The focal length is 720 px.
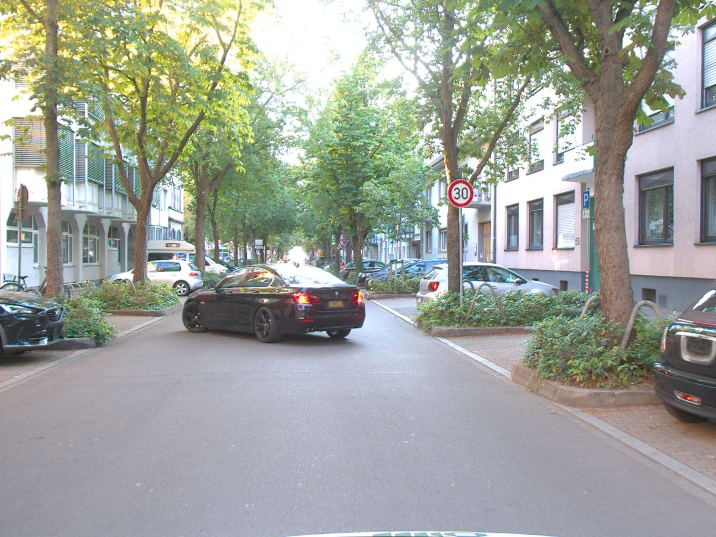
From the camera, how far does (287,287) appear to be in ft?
43.7

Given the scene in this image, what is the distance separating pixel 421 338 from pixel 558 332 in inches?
246

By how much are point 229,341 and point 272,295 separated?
1.33 metres

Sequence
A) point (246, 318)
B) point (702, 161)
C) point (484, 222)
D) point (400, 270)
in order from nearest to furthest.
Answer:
1. point (246, 318)
2. point (702, 161)
3. point (400, 270)
4. point (484, 222)

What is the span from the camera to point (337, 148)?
130ft

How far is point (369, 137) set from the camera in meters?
41.9

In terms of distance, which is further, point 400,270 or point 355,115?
point 355,115

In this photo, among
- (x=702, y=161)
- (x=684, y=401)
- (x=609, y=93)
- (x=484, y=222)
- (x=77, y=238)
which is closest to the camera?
(x=684, y=401)

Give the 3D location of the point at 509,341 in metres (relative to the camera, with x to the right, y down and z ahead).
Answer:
(2.91, 1.33, 13.76)

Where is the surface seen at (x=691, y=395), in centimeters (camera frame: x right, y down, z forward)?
(295, 107, 626)

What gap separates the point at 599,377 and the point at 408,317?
1170cm

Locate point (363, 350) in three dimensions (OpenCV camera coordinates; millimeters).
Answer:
(101, 1342, 12488)

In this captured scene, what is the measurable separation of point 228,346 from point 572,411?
7.13 meters

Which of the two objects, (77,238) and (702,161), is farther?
(77,238)

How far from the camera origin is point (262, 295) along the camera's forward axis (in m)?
13.7

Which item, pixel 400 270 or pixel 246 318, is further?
pixel 400 270

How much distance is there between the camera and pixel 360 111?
41.7 meters

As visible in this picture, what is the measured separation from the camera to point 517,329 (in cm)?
1503

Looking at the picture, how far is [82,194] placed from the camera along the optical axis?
32.1m

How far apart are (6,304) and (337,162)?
32.1m

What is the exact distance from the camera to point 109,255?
40354mm

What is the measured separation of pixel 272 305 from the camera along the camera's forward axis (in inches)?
529

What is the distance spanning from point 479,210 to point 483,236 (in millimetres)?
1358
